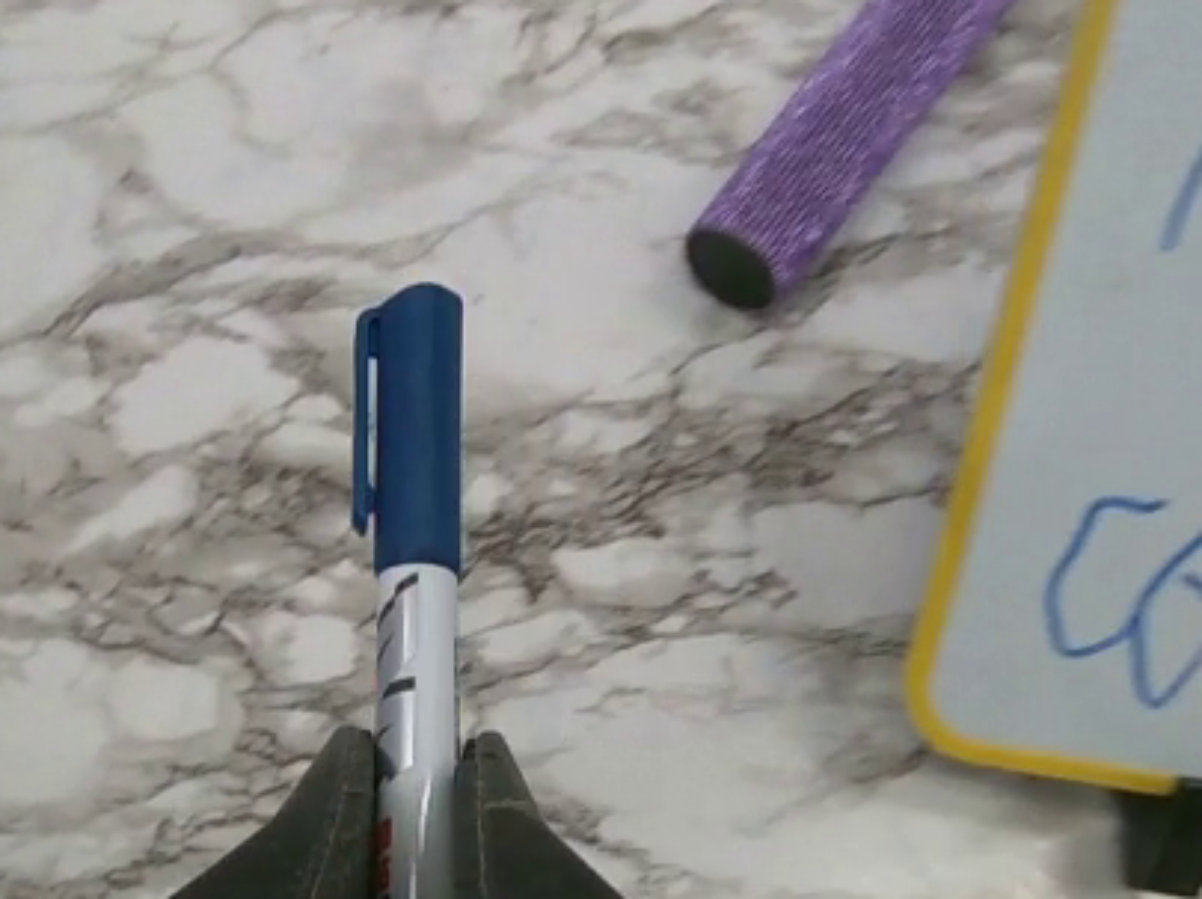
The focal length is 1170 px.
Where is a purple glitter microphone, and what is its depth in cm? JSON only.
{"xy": [758, 238], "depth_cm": 34.5}
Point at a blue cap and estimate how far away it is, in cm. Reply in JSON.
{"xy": [411, 333], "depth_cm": 15.0}
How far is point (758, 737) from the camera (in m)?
0.316
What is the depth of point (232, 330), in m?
0.377
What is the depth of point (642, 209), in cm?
39.5
